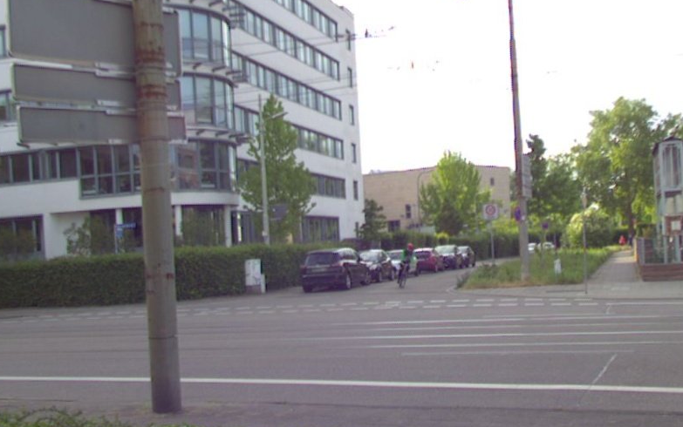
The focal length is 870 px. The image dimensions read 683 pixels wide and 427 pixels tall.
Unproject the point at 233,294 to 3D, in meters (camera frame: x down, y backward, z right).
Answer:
(3.04, -33.51, -4.18)

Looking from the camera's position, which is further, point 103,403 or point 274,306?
point 274,306

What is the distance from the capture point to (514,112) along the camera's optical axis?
101 feet

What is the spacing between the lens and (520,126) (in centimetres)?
3084

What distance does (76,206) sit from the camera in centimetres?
4209

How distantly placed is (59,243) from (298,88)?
2398 cm

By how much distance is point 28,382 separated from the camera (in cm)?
1340

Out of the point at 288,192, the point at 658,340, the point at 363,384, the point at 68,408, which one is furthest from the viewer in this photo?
the point at 288,192

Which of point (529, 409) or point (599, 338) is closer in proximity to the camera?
point (529, 409)

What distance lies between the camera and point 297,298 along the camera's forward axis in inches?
1304

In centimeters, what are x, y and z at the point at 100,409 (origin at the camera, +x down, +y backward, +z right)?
(224, -1011, -283)

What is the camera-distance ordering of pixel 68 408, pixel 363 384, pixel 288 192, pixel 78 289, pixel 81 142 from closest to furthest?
pixel 81 142 < pixel 68 408 < pixel 363 384 < pixel 78 289 < pixel 288 192

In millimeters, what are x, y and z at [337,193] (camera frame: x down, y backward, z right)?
(-1444, -68717, -399)

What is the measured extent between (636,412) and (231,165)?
120 feet

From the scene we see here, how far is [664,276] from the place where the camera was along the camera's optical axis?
28.4m

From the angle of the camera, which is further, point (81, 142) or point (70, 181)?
point (70, 181)

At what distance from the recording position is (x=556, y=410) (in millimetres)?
9116

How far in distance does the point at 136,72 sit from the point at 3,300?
26.9 metres

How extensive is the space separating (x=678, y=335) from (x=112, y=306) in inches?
893

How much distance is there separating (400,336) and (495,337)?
1900mm

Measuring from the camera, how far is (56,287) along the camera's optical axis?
32670 millimetres

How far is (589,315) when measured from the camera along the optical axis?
19667 millimetres

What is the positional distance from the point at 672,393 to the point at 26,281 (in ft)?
93.2
